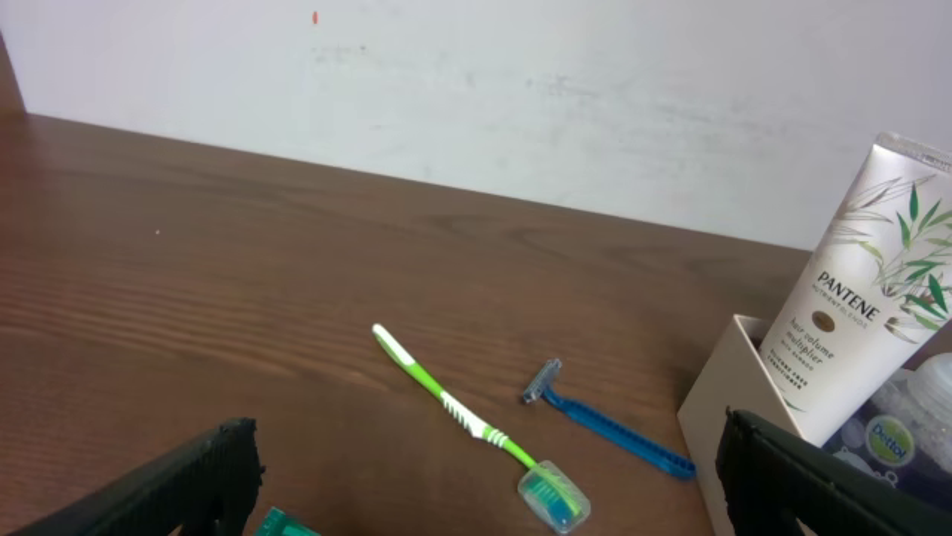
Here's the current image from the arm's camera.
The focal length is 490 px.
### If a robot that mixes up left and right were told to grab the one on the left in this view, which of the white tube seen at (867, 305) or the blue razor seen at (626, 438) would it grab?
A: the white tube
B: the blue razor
A

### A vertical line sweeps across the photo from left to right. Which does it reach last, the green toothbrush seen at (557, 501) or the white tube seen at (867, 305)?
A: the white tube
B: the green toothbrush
A

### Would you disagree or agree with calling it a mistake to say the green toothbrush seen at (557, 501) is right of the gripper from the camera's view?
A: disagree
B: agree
A

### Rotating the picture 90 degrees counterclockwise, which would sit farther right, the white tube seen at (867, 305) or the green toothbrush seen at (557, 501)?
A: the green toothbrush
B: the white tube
A

